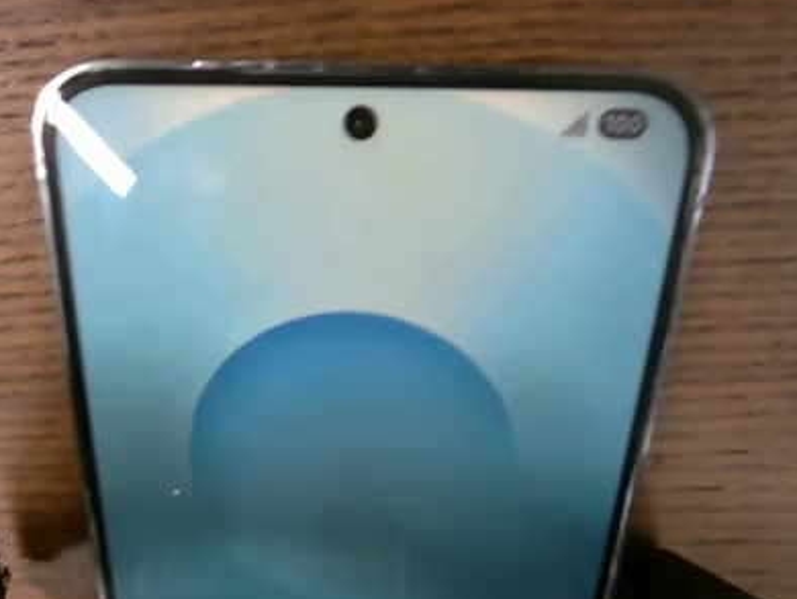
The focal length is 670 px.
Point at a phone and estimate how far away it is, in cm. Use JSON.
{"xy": [370, 246], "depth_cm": 8.1}
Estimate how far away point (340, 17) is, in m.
0.074
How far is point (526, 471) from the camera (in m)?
0.091
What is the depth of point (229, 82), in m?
0.076
